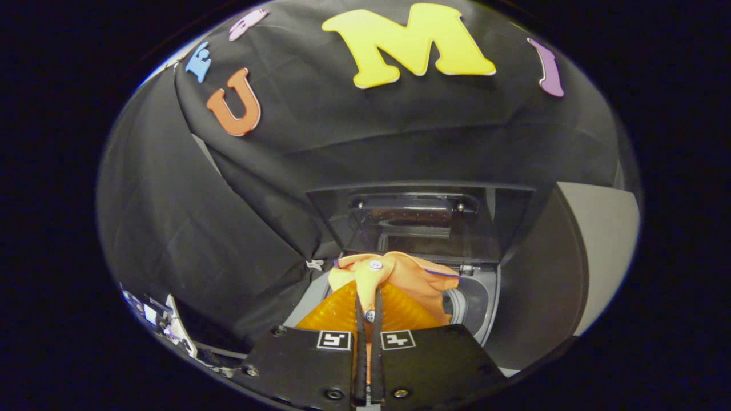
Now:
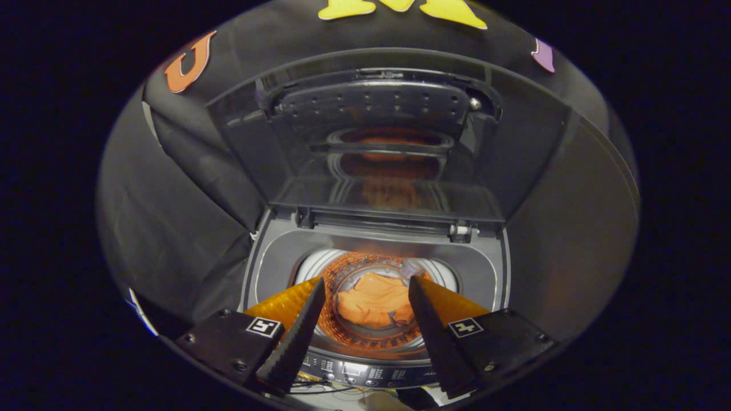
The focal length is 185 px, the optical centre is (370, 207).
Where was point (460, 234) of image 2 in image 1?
[466, 270]
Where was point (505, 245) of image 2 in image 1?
[498, 277]
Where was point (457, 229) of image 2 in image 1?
[463, 267]
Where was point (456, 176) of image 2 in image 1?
[458, 241]
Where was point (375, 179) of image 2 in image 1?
[414, 243]
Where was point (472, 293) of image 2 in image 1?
[474, 307]
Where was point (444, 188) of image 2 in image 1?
[452, 246]
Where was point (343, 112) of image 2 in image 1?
[397, 215]
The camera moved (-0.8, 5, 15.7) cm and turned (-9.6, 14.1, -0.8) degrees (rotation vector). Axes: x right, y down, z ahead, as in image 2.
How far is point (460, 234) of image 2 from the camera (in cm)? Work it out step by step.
Match in image 1: (466, 270)
Lens distortion: too large to triangulate
Estimated depth: about 20.7 cm
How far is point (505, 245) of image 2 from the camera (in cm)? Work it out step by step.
Match in image 1: (498, 277)
Lens distortion: too large to triangulate
Estimated depth: about 19.1 cm
